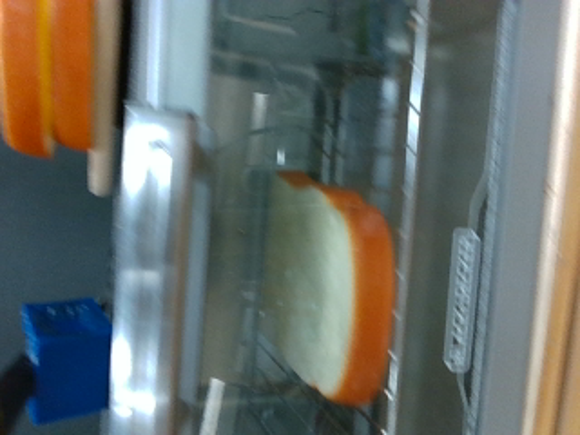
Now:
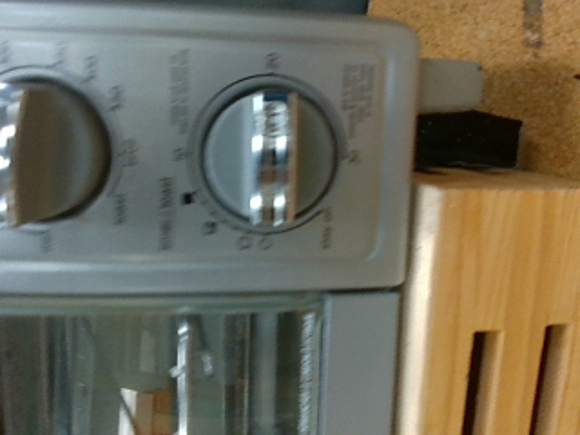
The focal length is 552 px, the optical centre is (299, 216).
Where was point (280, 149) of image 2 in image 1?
out of view
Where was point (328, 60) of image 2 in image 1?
out of view
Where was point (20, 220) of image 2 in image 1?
out of view
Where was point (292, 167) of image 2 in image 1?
out of view
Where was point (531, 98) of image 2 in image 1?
out of view
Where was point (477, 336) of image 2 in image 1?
out of view
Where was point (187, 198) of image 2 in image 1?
out of view
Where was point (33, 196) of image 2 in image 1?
out of view
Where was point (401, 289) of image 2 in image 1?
out of view
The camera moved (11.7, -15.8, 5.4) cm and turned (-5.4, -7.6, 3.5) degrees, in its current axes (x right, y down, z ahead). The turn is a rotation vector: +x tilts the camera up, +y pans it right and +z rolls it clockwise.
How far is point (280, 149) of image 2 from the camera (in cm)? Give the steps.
In image 1: out of view, so can't triangulate
Estimated depth ≈ 13.6 cm
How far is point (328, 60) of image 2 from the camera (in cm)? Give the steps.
In image 1: out of view, so can't triangulate
Estimated depth ≈ 15.3 cm
